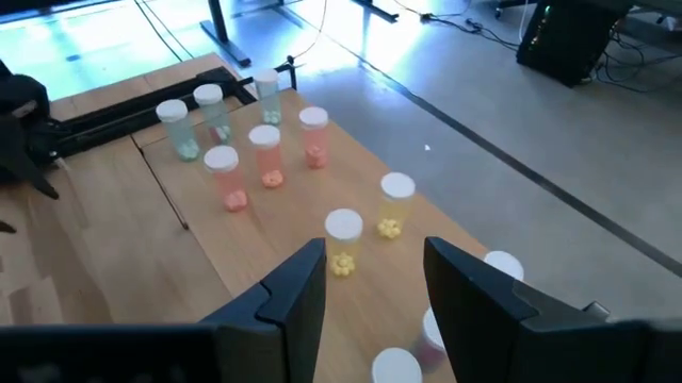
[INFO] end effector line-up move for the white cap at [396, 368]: 0.015 m right / 0.096 m down
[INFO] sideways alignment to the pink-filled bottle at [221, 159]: 0.114 m left
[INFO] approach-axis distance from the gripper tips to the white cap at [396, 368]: 0.042 m
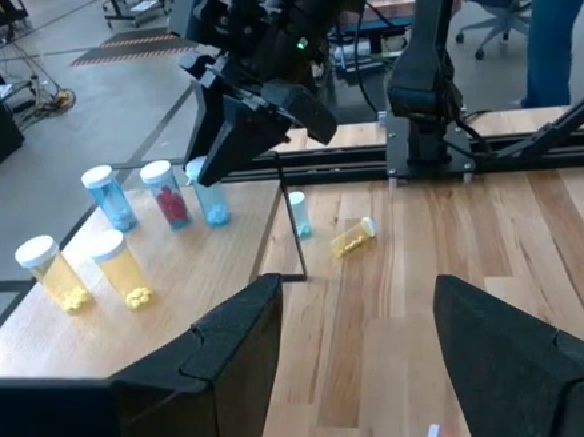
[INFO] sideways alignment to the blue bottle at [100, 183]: 0.210 m left
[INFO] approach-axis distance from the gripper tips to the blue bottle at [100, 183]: 0.269 m
